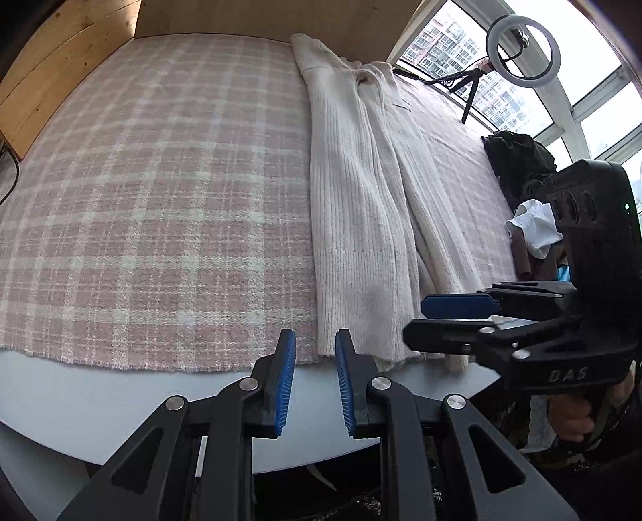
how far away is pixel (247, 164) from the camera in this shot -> 20.1cm
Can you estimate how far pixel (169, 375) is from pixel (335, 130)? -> 24.9cm
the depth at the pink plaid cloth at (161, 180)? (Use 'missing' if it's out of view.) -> 17.0cm
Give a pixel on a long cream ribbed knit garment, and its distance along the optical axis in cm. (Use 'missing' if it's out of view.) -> (360, 192), 19.7cm
